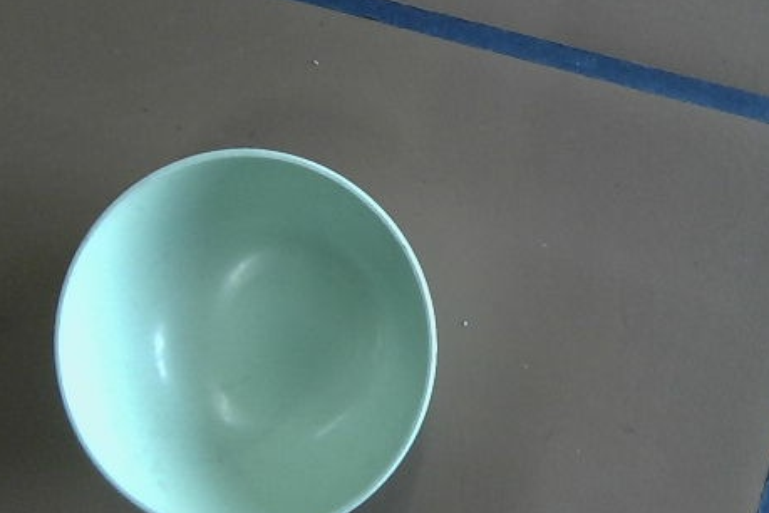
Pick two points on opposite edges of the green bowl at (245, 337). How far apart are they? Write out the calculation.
True span: about 13.3 cm
Edges: (56, 345), (434, 345)
Span in pixels = 434 - 56 = 378 px
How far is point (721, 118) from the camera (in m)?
0.307
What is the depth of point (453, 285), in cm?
31.6
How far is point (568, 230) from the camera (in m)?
0.312
